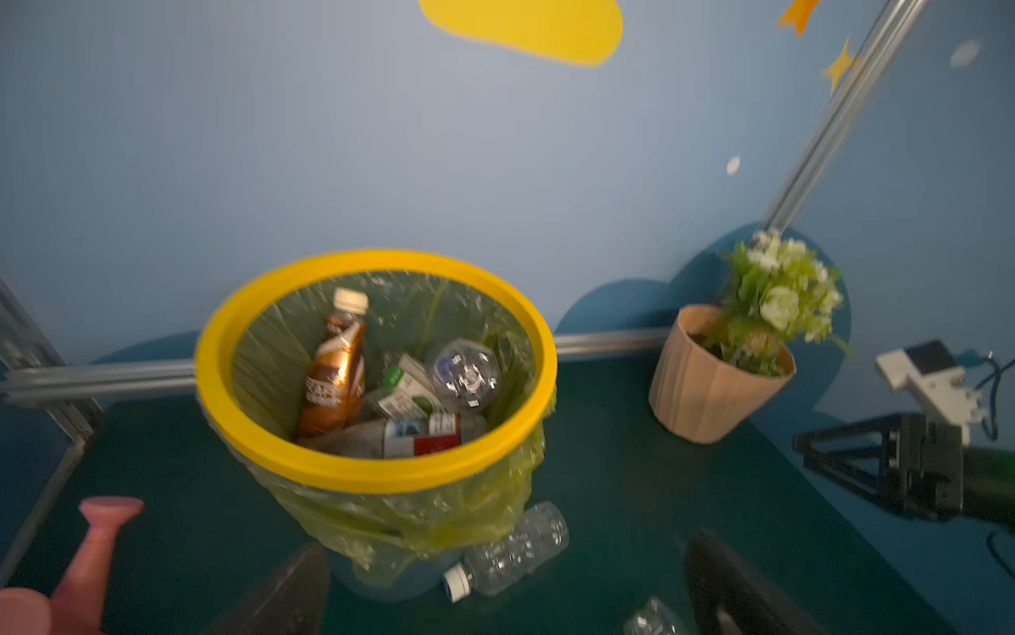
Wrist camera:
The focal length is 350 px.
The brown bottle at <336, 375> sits 32.6 centimetres from the camera.
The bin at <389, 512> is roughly 30.0 centimetres across.
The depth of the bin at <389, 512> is 23.5 centimetres.
